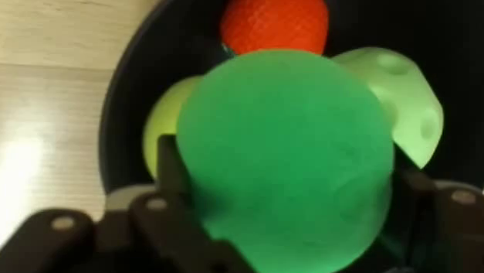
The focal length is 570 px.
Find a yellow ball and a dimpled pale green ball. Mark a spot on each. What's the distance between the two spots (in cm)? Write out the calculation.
Yellow ball: at (162, 121), depth ~ 23.9 cm
Dimpled pale green ball: at (381, 66), depth ~ 23.9 cm
Difference across the image ~ 9.5 cm
Depth difference = 23.9 - 23.9 = 0.0 cm
Distance = sqrt(difference across the image**2 + depth difference**2) = sqrt(9.5**2 + 0.0**2) = 9.5 cm
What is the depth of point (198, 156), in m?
0.148
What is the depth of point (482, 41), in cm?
22.6
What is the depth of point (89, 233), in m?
0.115
